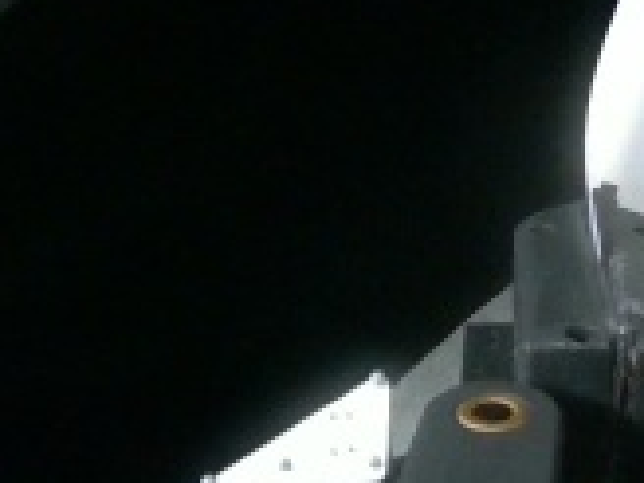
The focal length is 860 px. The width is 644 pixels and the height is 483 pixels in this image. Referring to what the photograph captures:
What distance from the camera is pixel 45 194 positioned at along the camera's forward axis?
110.3cm

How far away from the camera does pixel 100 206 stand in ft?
3.69

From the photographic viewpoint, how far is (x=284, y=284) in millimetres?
1225

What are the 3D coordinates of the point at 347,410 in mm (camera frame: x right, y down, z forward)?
(12, 71, 364)

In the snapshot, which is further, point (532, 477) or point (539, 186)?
point (539, 186)

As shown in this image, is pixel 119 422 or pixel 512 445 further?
pixel 119 422

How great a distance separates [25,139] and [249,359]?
16.23 inches

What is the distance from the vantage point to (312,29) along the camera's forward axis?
1099mm

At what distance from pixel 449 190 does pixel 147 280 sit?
16.83 inches

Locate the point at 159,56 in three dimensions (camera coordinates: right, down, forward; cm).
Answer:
(-18.6, -21.9, 106.9)

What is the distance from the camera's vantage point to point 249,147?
3.739 feet

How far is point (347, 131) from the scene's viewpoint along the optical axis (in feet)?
3.82

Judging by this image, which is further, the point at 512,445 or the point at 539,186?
the point at 539,186

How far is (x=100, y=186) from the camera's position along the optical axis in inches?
43.89

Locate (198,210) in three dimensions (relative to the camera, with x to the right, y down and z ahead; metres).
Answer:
(-0.152, -0.041, 1.156)

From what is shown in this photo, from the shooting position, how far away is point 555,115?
1.23 m

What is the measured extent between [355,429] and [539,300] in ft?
0.89

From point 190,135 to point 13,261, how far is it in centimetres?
25.8

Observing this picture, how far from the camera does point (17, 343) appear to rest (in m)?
1.17

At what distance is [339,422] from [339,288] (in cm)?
89.1
